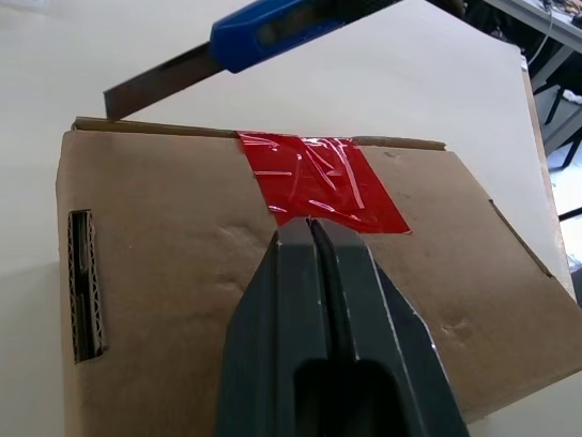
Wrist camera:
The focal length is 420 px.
From this vantage point, how far off is point (x=164, y=154), in centimetres?
12.3 centimeters
Please tell me the depth of point (x=89, y=352) as seen from the camera. In centimetres, please.
7.9 centimeters
How far off is point (x=209, y=222) from whoever took this picture, in centimetres?
11.0 centimeters
Range to point (x=111, y=122), in centimetres?
12.3 centimeters
